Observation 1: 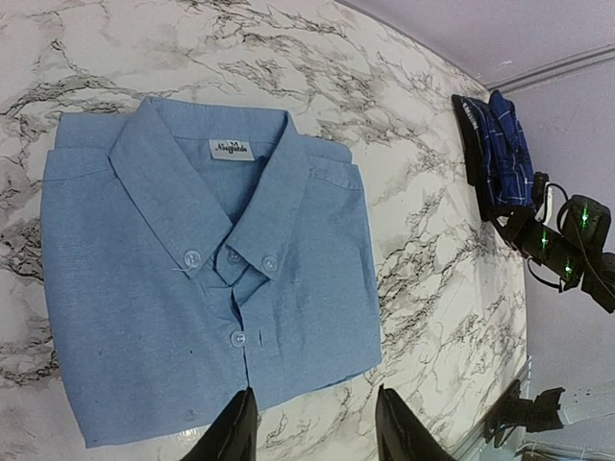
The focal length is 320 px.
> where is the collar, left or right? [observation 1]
left
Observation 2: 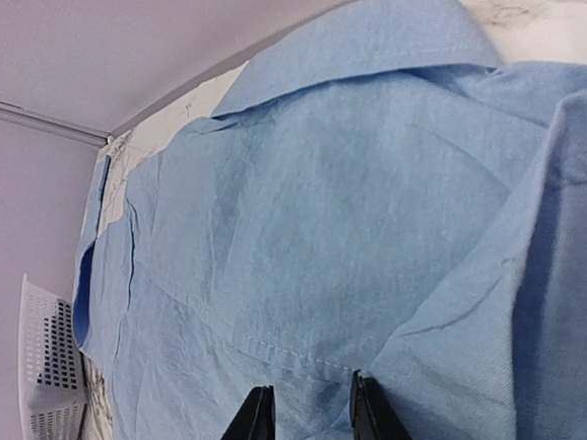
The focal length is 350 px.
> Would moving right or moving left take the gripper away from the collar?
left
